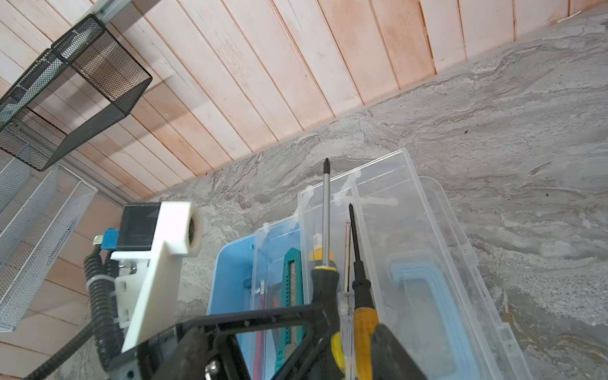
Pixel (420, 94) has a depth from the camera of 512 mm.
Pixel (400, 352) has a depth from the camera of 82 mm.
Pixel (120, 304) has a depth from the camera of 162 mm.
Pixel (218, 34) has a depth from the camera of 521 mm.
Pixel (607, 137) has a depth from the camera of 340 mm.
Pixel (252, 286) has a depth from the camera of 440 mm.
